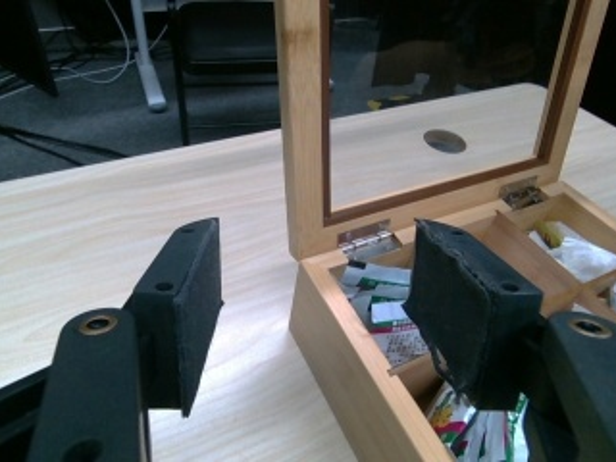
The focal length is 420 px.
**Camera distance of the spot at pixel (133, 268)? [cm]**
The spot at pixel (133, 268) sits about 31.6 centimetres away.

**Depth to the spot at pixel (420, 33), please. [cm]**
Around 23.3 centimetres.

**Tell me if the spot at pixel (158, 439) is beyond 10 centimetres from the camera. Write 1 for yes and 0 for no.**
1

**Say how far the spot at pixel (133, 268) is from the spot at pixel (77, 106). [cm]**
They're about 157.7 centimetres apart.

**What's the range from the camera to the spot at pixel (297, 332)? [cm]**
The spot at pixel (297, 332) sits about 28.2 centimetres away.

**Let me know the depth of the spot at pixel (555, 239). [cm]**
Its depth is about 32.0 centimetres.

